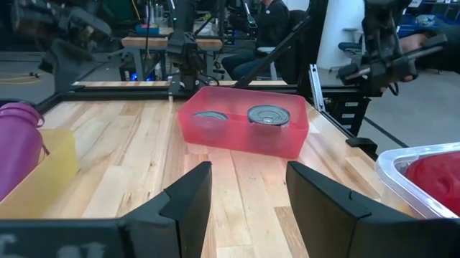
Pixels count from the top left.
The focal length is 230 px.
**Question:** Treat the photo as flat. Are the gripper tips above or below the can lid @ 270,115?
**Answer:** Below.

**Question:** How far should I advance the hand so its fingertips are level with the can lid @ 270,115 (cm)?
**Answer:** Approx. 34.7 cm.

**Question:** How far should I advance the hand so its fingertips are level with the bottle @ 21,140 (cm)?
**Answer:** Approx. 18.4 cm.

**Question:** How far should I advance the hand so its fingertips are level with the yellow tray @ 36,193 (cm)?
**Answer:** Approx. 15.1 cm.

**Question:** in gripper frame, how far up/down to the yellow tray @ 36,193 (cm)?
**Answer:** Down by 12.0 cm.

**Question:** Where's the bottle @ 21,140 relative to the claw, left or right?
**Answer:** Left.

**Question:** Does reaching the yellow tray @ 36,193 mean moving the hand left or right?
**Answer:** Left.

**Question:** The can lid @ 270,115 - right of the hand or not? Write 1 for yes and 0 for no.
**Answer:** 1

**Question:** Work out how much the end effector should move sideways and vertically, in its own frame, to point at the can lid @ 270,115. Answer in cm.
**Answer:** Right by 6.6 cm and down by 7.2 cm.

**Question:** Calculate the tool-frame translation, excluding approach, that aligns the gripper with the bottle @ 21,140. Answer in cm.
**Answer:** Left by 28.8 cm and down by 6.0 cm.

